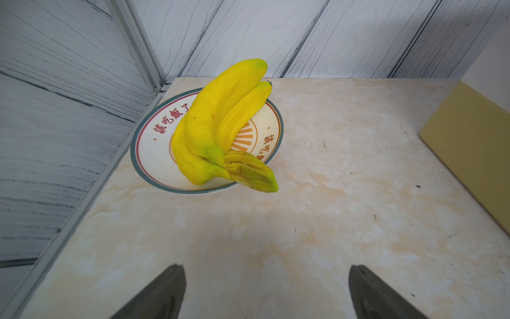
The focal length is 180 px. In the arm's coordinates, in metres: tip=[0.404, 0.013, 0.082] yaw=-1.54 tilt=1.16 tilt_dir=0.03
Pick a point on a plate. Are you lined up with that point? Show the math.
Plate: at (257, 140)
Where the gripper would land if it went straight down: (262, 292)
Gap right in the image ≈ -0.004 m
Gap up in the image ≈ 0.164 m
Image right, in the arm's axes = (cos(yaw), sin(yaw)) = (cos(-1.54), sin(-1.54)) = (0.031, -1.000)
Image up, in the arm's axes = (-sin(yaw), cos(yaw)) = (1.000, 0.031)
Move = gap right × image right + gap up × image up = -0.004 × (0.031, -1.000) + 0.164 × (1.000, 0.031) = (0.164, 0.009) m
Target = tip + move = (0.404, 0.013) + (0.164, 0.009) = (0.568, 0.022) m
Distance to move = √(0.164² + 0.009²) = 0.164 m
Lined up (within 0.02 m)? 0.164 ≥ 0.02, so no
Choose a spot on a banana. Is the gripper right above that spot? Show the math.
Banana: at (232, 84)
Where the gripper would land if it went straight down: (262, 292)
Gap right in the image ≈ -0.033 m
Gap up in the image ≈ 0.187 m
Image right, in the arm's axes = (cos(yaw), sin(yaw)) = (cos(-1.54), sin(-1.54)) = (0.031, -1.000)
Image up, in the arm's axes = (-sin(yaw), cos(yaw)) = (1.000, 0.031)
Move = gap right × image right + gap up × image up = -0.033 × (0.031, -1.000) + 0.187 × (1.000, 0.031) = (0.186, 0.039) m
Target = tip + move = (0.404, 0.013) + (0.186, 0.039) = (0.590, 0.052) m
Distance to move = √(0.186² + 0.039²) = 0.190 m
Lined up (within 0.02 m)? 0.190 ≥ 0.02, so no
